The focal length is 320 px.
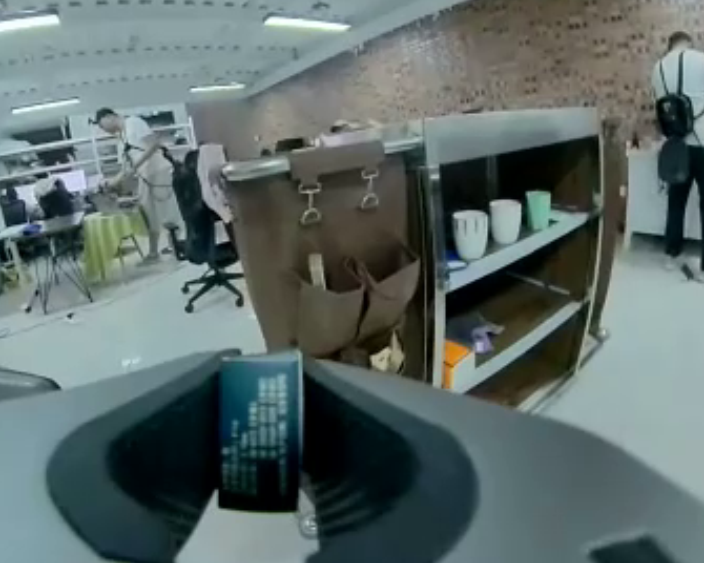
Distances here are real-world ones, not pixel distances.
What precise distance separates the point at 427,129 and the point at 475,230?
0.281 m

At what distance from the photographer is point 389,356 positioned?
58.9cm

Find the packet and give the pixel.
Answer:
(259,431)

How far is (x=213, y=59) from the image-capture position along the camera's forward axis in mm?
3368

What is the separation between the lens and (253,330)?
1.946m

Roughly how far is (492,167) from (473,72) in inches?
100.03

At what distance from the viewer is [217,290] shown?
2.410m

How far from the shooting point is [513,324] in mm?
975

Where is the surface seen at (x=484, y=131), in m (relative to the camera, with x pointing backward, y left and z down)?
(-0.547, -0.258, -0.263)

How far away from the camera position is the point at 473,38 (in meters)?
2.733

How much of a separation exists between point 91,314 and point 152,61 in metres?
3.351

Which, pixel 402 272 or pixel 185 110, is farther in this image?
pixel 185 110

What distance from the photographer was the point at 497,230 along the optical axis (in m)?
0.770

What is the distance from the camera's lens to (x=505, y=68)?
105.28 inches

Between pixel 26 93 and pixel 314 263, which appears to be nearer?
pixel 314 263

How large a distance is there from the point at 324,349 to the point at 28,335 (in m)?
2.758

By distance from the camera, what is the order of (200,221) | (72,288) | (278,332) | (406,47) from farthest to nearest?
(406,47) > (72,288) > (200,221) > (278,332)

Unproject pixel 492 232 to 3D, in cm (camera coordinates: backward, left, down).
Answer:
(-78.1, -34.9, -10.9)
